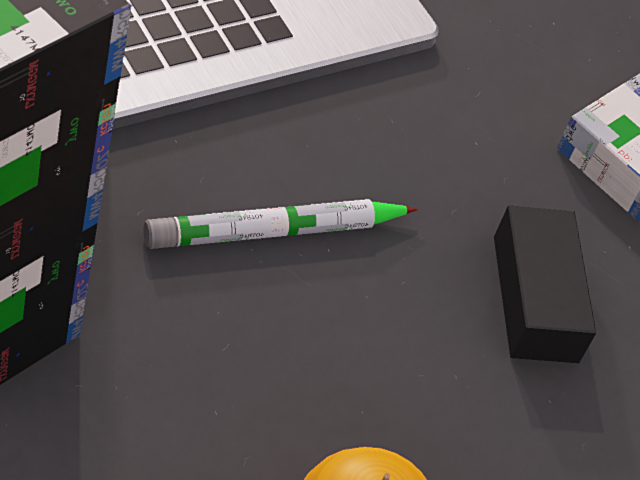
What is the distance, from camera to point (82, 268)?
2.373 ft

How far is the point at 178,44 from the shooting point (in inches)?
34.50

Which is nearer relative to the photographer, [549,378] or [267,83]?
[549,378]

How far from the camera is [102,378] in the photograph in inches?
29.80

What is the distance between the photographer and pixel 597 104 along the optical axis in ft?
2.924

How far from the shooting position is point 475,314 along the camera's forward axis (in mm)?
822

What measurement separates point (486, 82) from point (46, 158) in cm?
35.1

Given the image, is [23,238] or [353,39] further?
[353,39]

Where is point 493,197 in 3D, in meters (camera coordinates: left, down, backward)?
(-0.090, -0.022, -0.872)

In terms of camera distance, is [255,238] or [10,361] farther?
[255,238]

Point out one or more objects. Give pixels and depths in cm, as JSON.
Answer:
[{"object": "marker", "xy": [268, 223], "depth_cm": 81.5}]

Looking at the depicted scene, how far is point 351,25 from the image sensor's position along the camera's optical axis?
913 millimetres

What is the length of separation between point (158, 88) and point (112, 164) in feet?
0.162

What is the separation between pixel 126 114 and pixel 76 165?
0.188 metres

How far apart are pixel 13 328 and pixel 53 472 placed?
65mm

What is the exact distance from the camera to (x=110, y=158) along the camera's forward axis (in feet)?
2.745

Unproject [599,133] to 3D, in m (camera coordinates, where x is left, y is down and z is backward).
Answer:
(-0.146, -0.056, -0.878)

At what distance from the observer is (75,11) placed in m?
0.598
